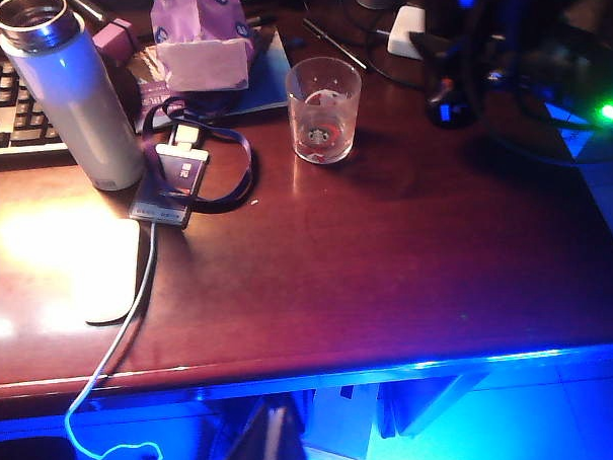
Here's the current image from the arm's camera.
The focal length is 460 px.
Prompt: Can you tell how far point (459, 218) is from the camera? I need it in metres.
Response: 0.494 metres

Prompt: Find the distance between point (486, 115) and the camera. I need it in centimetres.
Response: 57.7 centimetres

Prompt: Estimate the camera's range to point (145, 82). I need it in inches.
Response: 23.8 inches

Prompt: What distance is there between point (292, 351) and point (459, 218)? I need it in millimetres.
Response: 229 millimetres

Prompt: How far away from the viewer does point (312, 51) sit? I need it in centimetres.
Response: 64.5 centimetres

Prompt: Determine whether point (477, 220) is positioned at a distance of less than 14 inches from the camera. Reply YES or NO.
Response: NO

